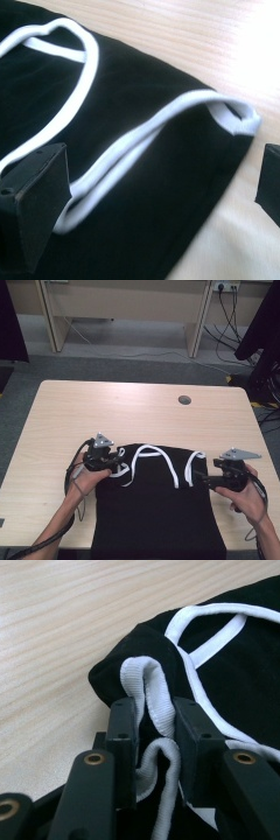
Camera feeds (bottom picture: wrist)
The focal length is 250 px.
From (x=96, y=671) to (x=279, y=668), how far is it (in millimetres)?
125

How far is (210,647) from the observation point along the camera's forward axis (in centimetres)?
17.4

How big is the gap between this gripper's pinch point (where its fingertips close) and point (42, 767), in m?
0.06

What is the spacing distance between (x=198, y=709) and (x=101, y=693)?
1.87 inches

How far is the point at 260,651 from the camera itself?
0.584 feet

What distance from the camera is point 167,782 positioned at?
0.307 ft

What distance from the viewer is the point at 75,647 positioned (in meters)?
0.16

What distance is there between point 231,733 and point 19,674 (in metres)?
0.12

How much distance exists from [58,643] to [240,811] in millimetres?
145

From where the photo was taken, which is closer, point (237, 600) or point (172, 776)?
point (172, 776)

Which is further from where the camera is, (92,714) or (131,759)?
(92,714)

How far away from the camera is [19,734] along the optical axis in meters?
0.13

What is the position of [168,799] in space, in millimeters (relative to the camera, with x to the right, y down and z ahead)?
(10, 36, 92)

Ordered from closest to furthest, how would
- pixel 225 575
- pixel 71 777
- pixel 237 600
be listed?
pixel 71 777, pixel 237 600, pixel 225 575

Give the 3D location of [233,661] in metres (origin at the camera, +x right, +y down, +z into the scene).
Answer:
(0.063, -0.026, 0.171)

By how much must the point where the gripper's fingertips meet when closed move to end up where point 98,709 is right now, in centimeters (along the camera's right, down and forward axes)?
(-3.0, -0.2, 2.8)

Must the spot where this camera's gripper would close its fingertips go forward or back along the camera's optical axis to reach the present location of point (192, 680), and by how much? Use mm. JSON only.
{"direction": "forward", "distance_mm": 35}

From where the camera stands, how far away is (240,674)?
16.5cm

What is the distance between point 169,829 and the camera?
0.09 metres

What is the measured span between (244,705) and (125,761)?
0.318ft

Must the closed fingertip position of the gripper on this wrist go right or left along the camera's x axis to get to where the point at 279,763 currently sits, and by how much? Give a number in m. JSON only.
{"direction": "right", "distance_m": 0.054}

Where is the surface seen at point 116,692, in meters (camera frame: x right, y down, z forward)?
(-0.011, -0.003, 0.116)

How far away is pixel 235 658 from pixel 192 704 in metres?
0.09

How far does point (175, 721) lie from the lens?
10.1cm

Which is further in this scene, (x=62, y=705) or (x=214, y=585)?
(x=214, y=585)

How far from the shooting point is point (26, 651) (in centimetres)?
15.7

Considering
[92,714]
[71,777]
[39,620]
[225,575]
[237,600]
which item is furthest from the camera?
[225,575]
